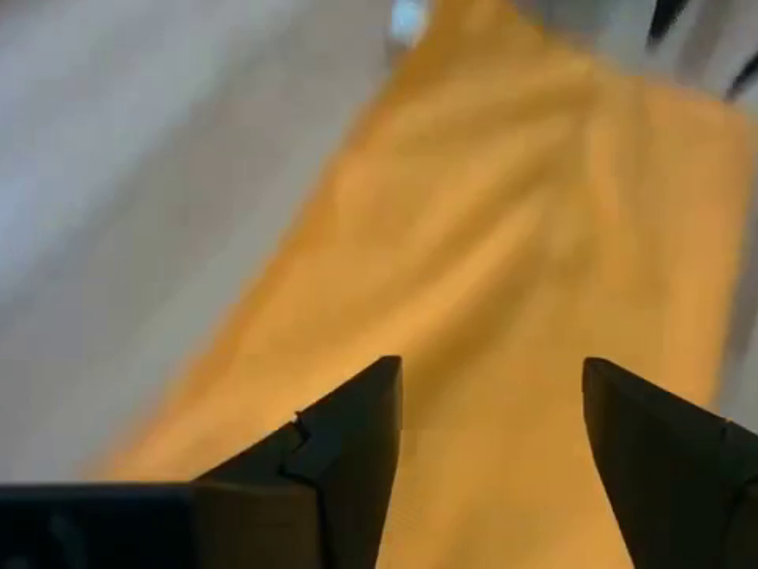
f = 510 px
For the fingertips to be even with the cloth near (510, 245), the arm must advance 116 mm.
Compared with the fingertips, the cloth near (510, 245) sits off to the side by 17 mm to the right.
